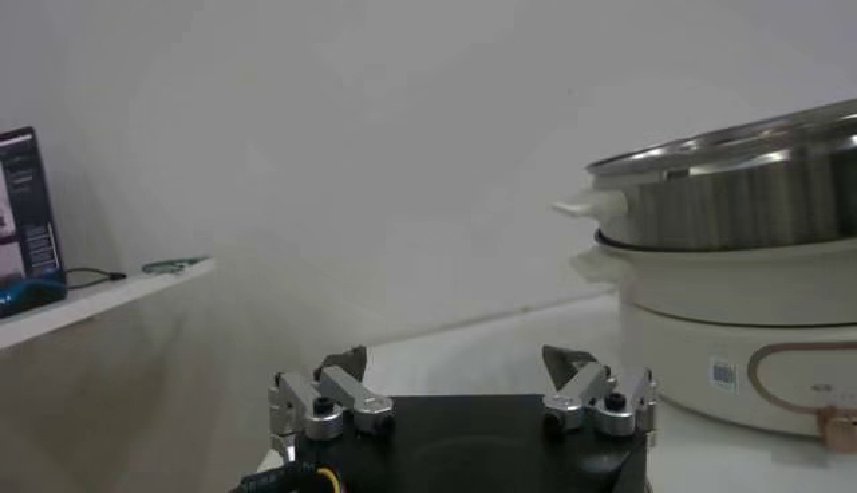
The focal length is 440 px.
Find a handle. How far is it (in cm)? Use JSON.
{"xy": [599, 204], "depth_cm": 38.1}
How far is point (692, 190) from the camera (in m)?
0.314
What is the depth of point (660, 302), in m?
0.364
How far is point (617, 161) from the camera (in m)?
0.482
